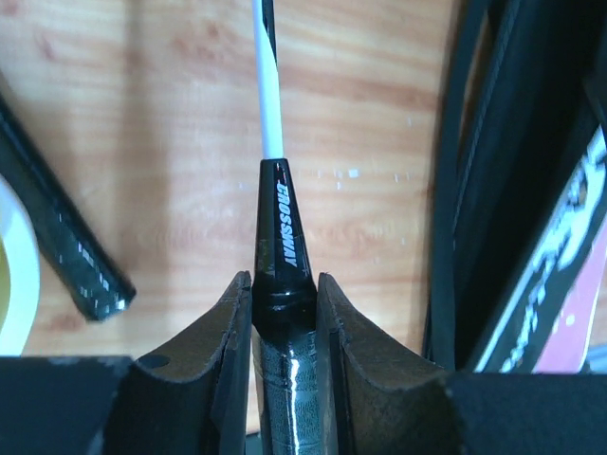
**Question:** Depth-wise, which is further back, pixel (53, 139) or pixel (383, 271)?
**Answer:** Pixel (383, 271)

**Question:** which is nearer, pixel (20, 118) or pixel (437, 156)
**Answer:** Pixel (20, 118)

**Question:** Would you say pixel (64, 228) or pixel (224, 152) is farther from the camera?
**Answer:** Pixel (224, 152)

